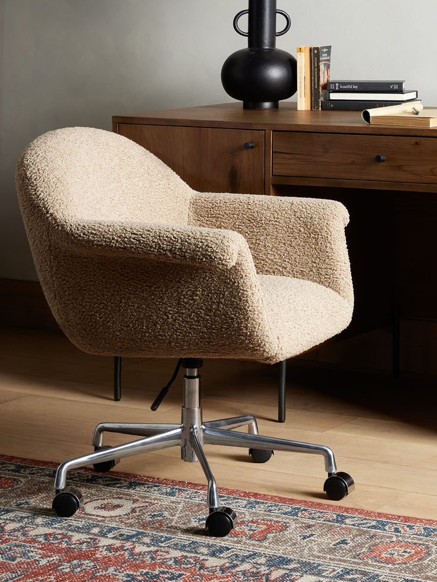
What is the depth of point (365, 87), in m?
4.504
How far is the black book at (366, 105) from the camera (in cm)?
455.1
